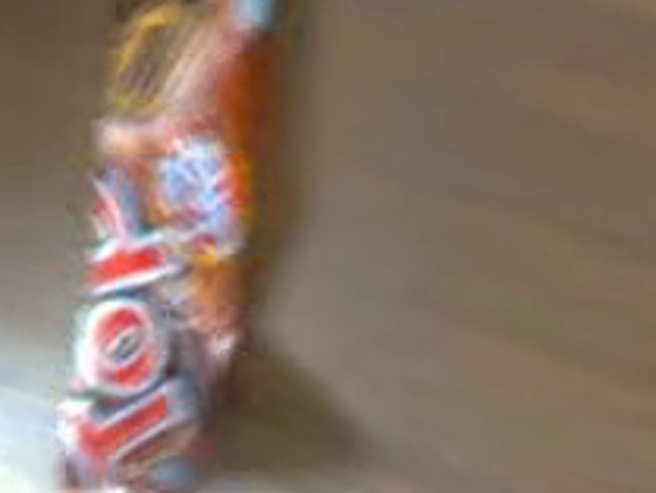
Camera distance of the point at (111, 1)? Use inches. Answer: About 11.2 inches
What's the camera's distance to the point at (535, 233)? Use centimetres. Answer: About 23.7 centimetres
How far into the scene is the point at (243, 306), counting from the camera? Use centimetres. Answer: About 27.5 centimetres
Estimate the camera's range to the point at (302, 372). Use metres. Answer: About 0.270 metres
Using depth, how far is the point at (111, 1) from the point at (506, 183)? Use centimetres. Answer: About 12.5 centimetres
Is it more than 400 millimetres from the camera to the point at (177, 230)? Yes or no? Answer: No
